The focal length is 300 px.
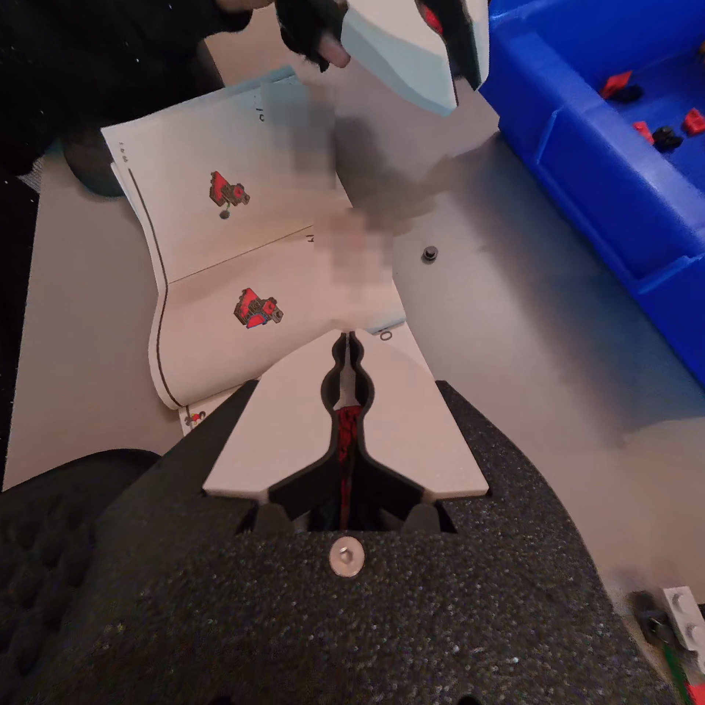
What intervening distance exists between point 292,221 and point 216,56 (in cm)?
19.8

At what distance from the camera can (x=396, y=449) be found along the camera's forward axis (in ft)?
0.238

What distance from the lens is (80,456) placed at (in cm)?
15.5

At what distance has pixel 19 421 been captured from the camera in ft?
0.546

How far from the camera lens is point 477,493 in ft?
0.208

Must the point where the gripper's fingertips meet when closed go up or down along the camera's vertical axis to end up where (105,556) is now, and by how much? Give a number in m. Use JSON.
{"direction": "down", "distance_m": 0.046}

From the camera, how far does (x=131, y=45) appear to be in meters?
0.184

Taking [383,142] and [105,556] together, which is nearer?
[105,556]

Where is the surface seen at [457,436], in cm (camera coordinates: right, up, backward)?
(2.7, -2.2, -7.6)

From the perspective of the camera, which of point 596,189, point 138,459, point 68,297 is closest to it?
point 596,189

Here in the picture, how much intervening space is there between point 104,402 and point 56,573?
77mm

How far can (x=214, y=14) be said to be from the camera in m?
0.169

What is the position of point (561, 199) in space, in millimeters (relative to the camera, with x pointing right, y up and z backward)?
(93, 68, -132)

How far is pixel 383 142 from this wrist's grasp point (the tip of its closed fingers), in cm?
13.8

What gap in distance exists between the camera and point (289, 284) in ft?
0.488

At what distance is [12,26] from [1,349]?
18.8cm

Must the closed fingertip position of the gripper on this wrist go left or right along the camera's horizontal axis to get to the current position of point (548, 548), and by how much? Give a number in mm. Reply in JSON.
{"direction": "right", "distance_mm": 38}

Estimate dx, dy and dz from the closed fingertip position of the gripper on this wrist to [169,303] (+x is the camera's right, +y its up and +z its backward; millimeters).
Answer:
(-100, 18, -21)

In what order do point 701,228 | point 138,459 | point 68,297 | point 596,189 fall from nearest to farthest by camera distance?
point 701,228, point 596,189, point 138,459, point 68,297

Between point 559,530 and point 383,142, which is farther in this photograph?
point 383,142

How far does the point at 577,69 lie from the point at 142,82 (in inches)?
10.82

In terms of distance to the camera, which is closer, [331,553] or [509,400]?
[331,553]

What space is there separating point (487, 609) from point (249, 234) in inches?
7.61

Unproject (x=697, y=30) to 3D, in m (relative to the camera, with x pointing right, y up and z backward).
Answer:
(0.195, 0.182, -0.168)

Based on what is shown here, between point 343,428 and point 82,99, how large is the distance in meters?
0.286

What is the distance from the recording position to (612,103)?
173mm

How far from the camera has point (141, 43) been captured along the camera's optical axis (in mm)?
183
